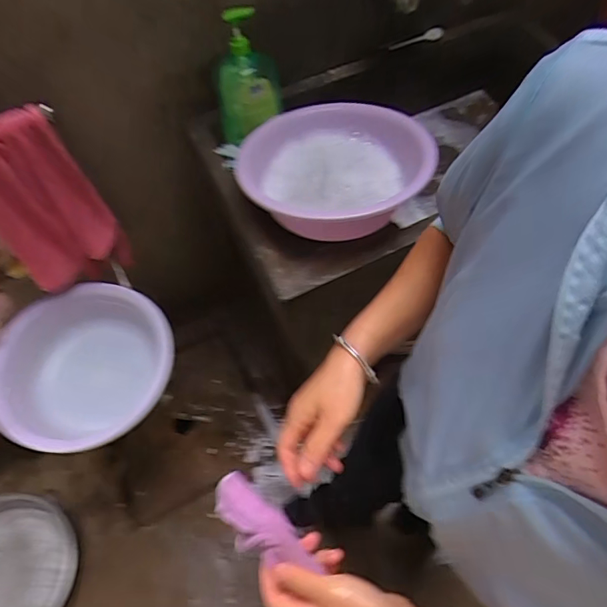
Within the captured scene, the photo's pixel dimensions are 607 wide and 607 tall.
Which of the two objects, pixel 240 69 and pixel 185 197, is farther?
pixel 185 197

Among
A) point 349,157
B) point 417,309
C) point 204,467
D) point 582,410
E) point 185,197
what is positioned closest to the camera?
point 582,410

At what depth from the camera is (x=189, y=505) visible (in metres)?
1.40

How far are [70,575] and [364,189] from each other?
4.287 feet

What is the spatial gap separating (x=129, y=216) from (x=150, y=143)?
0.716 feet

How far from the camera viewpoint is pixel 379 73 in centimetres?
108.8

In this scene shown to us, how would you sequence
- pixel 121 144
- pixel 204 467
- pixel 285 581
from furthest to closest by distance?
pixel 204 467 > pixel 121 144 > pixel 285 581

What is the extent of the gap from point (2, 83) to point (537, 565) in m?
1.06

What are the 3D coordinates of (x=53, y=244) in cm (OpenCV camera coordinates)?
(-47.5, -11.2, 87.1)

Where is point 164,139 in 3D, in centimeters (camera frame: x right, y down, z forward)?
(-31.3, -37.0, 102.9)

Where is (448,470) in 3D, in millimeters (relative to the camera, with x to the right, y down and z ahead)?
(112, 129, 354)

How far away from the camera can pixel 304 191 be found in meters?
0.88

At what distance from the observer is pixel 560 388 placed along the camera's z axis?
0.26 m

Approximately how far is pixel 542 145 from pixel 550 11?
1.23 m

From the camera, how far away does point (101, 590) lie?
1.27m

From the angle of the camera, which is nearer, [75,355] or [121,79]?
[121,79]

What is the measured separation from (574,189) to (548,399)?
0.12m

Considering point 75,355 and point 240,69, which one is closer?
point 240,69

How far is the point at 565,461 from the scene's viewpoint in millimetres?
263

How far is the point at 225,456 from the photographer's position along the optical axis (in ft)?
4.87

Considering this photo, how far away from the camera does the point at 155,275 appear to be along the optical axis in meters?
1.36

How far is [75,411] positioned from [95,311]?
0.712ft

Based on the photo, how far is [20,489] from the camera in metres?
1.42
